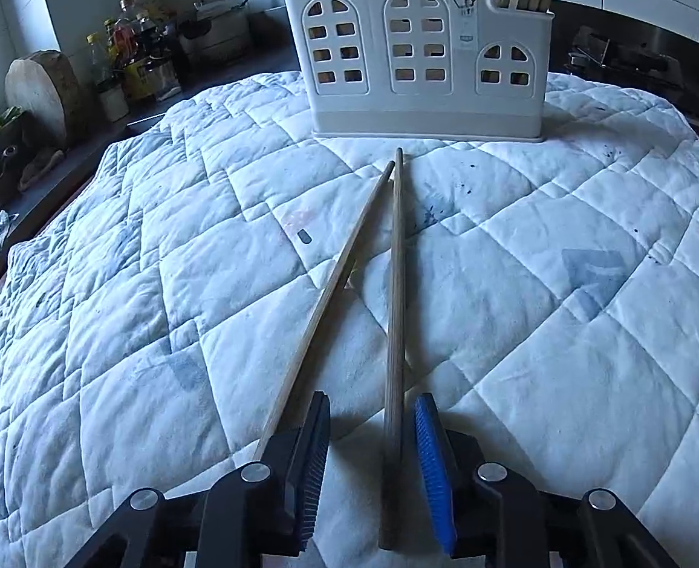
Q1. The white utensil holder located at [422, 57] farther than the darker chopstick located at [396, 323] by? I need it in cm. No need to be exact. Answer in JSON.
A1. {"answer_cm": 8}

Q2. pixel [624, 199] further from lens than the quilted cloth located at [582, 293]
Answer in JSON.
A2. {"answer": true}

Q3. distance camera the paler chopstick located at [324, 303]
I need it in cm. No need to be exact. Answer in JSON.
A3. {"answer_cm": 16}

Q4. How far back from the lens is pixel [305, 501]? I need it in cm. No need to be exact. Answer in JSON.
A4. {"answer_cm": 7}

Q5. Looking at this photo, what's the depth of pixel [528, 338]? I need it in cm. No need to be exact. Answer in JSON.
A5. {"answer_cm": 14}

